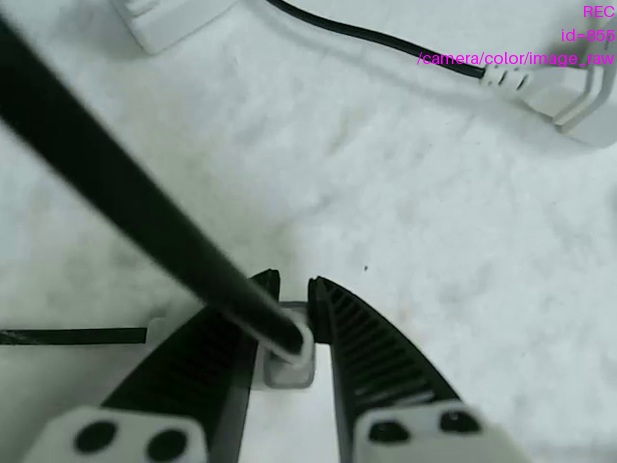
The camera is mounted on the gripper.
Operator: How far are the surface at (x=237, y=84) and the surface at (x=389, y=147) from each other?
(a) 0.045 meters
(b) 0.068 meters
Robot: b
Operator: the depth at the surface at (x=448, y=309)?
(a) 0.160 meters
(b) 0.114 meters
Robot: a
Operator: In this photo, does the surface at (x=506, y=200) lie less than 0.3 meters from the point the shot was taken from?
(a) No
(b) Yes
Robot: b
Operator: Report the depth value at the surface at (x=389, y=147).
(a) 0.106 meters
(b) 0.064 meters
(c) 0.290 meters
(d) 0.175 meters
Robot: d
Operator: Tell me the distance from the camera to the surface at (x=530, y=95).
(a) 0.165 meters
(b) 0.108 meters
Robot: a
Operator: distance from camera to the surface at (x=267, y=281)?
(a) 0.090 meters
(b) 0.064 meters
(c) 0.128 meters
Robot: c
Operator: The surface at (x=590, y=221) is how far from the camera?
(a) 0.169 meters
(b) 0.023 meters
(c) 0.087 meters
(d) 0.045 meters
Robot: a
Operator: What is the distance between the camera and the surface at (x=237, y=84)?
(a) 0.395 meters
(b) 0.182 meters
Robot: b
